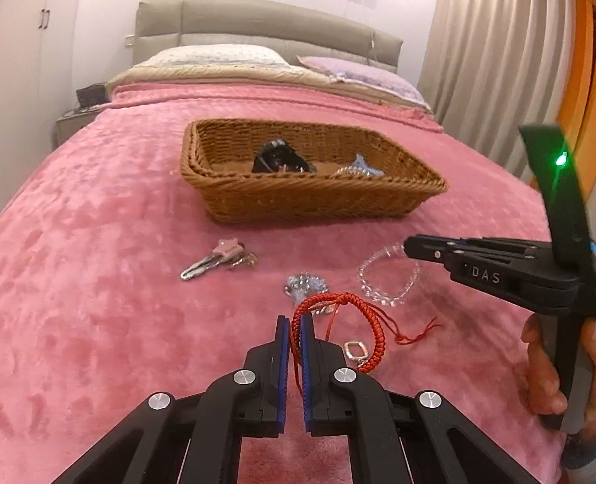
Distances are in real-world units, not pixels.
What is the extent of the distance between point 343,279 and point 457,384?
0.12m

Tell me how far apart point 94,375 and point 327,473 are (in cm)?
13.9

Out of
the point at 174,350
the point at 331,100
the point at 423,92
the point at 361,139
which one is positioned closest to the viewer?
the point at 174,350

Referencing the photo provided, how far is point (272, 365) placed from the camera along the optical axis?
0.08 metres

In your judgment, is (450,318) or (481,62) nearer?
(450,318)

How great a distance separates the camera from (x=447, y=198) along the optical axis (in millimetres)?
421

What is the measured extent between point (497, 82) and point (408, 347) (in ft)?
7.19

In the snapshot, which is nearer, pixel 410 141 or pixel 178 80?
pixel 410 141

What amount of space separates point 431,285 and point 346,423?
20.3cm

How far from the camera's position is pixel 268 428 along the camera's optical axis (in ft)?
0.19

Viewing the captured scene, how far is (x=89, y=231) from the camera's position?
0.20 meters

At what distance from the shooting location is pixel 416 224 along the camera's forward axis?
0.31 m

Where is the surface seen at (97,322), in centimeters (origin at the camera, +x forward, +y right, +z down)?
(13.9, -13.2, 5.1)

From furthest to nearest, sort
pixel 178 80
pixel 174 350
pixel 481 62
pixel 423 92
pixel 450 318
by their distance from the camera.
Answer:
pixel 423 92 → pixel 481 62 → pixel 178 80 → pixel 450 318 → pixel 174 350

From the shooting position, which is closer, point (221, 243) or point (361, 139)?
point (221, 243)

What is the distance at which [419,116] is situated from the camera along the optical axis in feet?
4.39

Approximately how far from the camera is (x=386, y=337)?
175mm

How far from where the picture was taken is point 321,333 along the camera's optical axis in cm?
16.9

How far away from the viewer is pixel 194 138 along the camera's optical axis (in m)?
0.26

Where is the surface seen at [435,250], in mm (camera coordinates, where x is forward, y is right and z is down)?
(196, 108, 6)

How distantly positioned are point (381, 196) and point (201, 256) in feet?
0.60

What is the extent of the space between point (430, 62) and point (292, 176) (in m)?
2.61

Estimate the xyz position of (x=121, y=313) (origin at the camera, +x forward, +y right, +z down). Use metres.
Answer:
(0.150, -0.118, 0.046)
